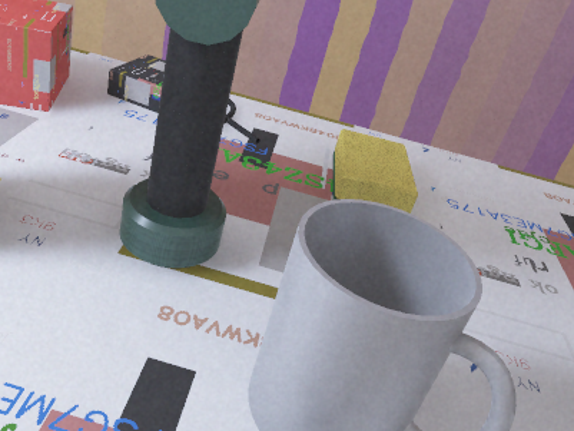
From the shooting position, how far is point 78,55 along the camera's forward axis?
0.665 metres

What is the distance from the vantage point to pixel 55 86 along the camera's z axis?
1.764 ft

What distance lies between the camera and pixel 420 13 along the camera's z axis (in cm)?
85.2

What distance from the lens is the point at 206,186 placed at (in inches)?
14.80

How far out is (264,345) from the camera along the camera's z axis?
295mm

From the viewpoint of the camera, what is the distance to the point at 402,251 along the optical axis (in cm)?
30.9

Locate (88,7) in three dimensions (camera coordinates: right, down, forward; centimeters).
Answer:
(-33.8, -35.3, 90.7)

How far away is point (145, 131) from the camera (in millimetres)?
544

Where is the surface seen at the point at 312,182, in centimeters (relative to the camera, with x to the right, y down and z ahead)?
(2.5, -3.3, 54.0)

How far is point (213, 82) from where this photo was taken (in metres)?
0.327

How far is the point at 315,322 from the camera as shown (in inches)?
9.73
